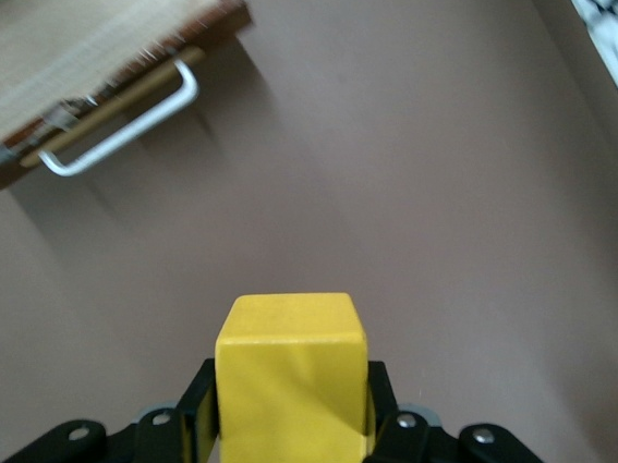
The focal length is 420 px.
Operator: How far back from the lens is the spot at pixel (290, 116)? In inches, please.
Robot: The range from the camera to the spot at pixel (290, 116) is 21.6 in.
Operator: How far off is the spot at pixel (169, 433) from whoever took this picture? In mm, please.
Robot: Along the camera's viewing axis, the spot at pixel (169, 433) is 113 mm out.
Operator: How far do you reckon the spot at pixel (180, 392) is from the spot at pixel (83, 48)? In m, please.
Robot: The Euclidean distance from the spot at pixel (180, 392) to the spot at pixel (83, 48) measures 0.446 m.
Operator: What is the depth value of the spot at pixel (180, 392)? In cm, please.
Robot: The distance from the camera to the spot at pixel (180, 392) is 59.6 cm.
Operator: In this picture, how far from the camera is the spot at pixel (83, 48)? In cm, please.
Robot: In camera coordinates, the spot at pixel (83, 48) has a depth of 43.0 cm.
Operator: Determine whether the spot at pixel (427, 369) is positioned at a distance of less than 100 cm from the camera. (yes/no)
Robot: Yes
